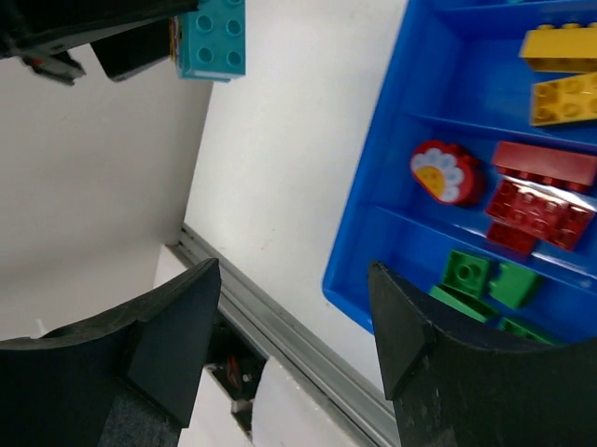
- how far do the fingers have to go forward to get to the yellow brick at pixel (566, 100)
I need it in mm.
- 146 mm
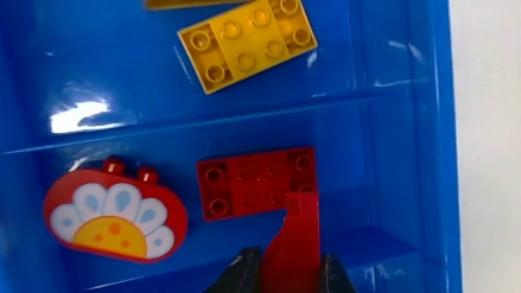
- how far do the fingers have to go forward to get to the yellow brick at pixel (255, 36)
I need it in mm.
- 129 mm
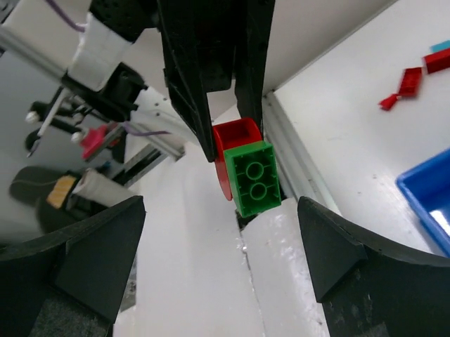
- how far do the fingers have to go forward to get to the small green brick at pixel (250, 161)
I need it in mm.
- 43 mm
